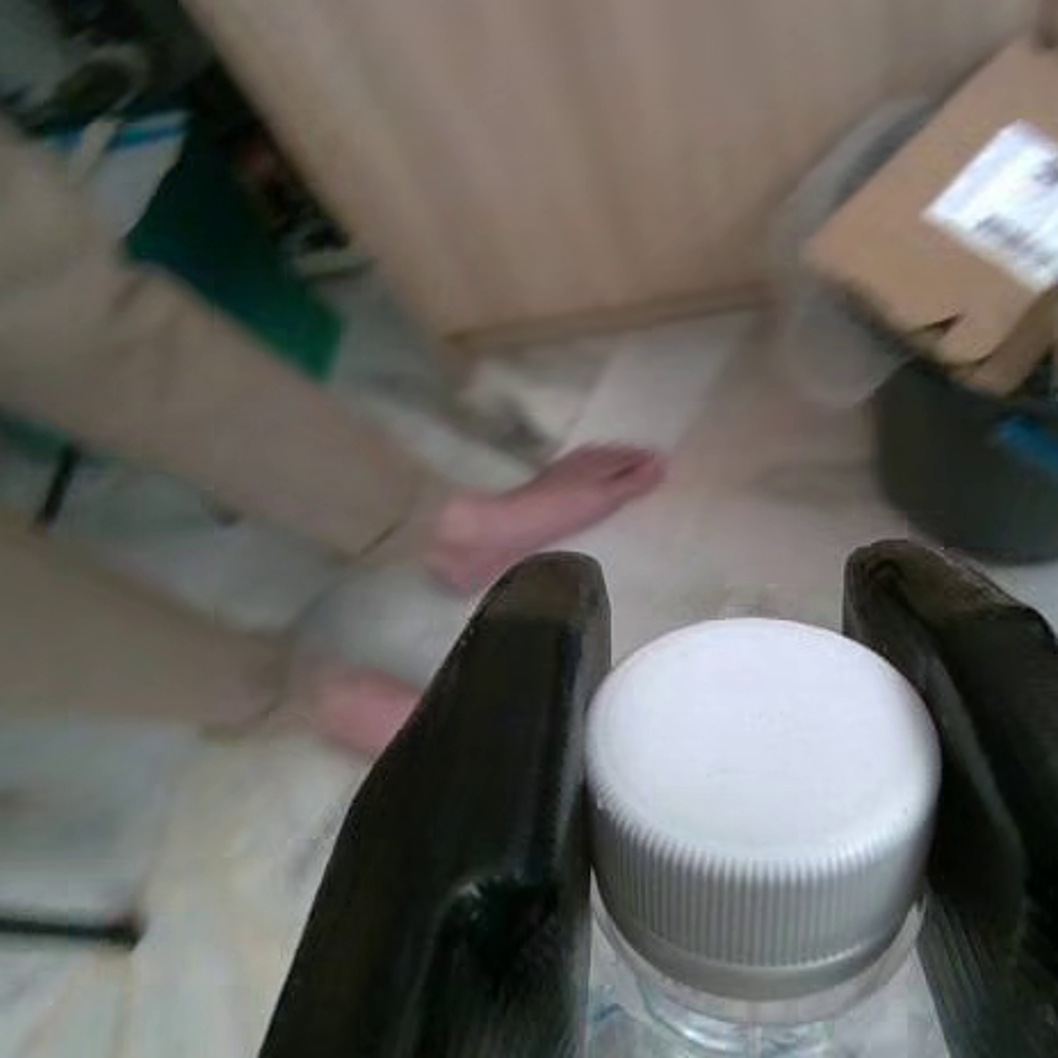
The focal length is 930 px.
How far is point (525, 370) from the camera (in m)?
0.958
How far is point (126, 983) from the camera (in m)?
0.775
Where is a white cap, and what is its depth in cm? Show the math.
Position in the image: (767, 760)
Edge pixels: (763, 621), (763, 999)
Apparent size = 999 - 621 = 378 px
Real size ≈ 3.0 cm
Depth = focal length · real size / apparent size = 930 · 3.0 / 378 = 7.4 cm
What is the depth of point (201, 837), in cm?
81.4
